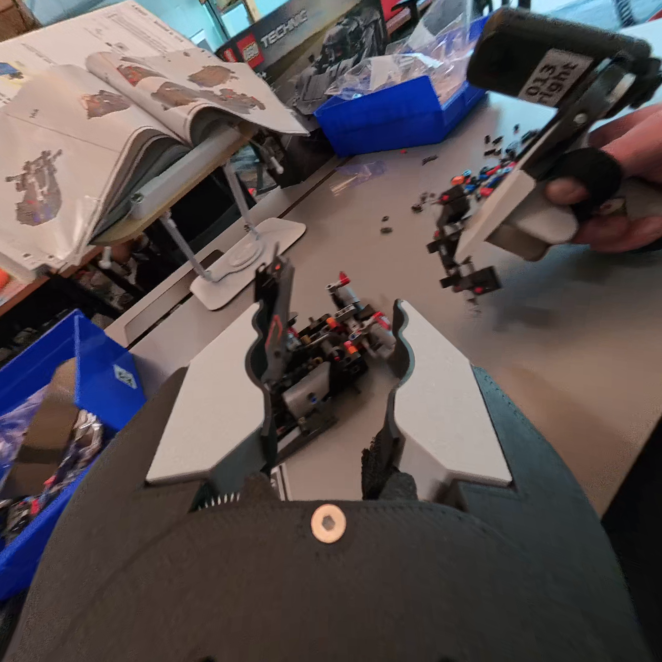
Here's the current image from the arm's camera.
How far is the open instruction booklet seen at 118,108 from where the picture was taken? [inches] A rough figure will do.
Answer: 13 in, roughly.
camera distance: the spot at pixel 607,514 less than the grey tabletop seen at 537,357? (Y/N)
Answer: Y
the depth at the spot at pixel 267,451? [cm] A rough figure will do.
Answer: That's 7 cm.
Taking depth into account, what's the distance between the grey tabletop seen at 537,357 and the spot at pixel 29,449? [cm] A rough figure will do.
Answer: Close to 56 cm.
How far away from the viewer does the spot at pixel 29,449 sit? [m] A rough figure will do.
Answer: Approximately 0.35 m.
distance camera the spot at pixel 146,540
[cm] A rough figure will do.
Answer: 5 cm from the camera.
